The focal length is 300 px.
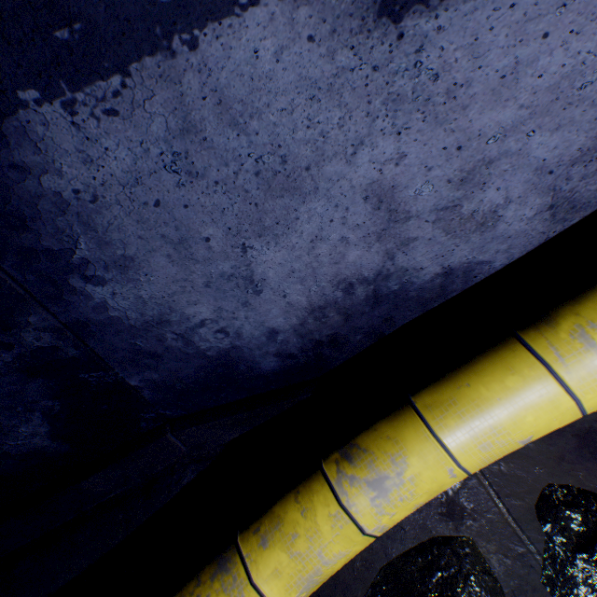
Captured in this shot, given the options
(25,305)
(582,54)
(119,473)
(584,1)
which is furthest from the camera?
(119,473)

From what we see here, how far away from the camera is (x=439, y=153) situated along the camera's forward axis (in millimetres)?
1053

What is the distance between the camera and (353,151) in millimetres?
1028

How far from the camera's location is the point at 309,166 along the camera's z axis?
3.41 feet

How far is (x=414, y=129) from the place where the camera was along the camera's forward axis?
1.00 meters

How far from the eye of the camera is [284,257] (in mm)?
1250

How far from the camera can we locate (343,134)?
39.0 inches

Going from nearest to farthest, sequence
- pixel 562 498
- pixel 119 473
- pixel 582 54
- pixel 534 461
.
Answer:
pixel 582 54, pixel 562 498, pixel 534 461, pixel 119 473

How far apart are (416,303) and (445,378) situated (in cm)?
42

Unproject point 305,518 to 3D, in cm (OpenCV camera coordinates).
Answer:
(3, 89, 121)

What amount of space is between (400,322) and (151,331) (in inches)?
48.8

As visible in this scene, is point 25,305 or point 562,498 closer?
point 25,305

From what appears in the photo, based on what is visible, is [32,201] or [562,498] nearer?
[32,201]

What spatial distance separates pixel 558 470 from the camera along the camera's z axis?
1481 mm

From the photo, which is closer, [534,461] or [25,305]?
[25,305]

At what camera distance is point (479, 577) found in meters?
1.33

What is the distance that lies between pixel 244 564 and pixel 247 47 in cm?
181

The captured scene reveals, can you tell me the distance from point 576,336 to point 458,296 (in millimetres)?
513

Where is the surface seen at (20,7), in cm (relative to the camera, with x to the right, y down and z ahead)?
(-67, -70, 72)

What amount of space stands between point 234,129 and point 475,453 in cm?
141

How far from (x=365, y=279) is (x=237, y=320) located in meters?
0.63

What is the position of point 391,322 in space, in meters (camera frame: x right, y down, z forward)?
(0.49, 0.12, 1.57)

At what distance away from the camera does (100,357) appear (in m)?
1.45
